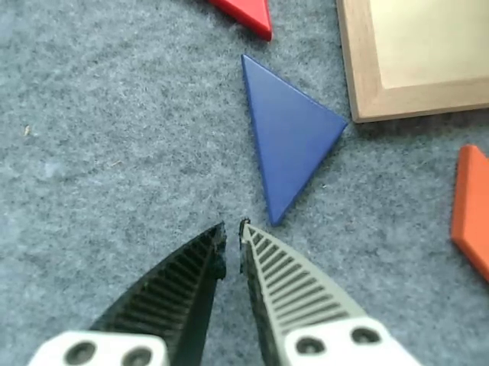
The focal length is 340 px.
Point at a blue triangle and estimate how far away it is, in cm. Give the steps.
Location: (296, 130)
Opposite edges: (255, 140), (345, 124)
Size in the image = sqrt((345 - 255)^2 + (140 - 124)^2) = 91 px
Actual size ≈ 3.3 cm
Depth = focal length * actual size / size in the image = 340 * 3.3 / 91 = 12.3 cm
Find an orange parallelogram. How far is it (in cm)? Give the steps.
Location: (471, 206)
Opposite edges: (470, 145), (470, 260)
Size in the image = 260 - 145 = 115 px
Actual size ≈ 4.1 cm
Depth = focal length * actual size / size in the image = 340 * 4.1 / 115 = 12.1 cm
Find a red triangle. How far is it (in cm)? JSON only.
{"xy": [252, 13], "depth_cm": 12.9}
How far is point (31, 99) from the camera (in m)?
0.140
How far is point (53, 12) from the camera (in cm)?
14.2
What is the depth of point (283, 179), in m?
0.125
